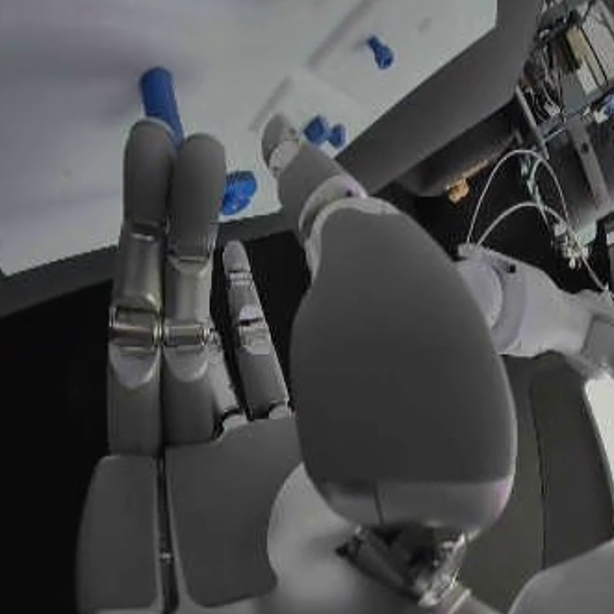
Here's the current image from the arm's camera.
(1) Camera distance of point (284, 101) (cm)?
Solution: 16.5 cm
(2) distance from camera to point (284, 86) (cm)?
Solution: 15.0 cm
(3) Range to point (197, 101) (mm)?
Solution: 124 mm
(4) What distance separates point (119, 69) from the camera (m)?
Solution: 0.072 m
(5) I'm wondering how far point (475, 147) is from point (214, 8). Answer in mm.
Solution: 1418 mm
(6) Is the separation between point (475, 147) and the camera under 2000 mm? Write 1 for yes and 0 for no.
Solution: 1
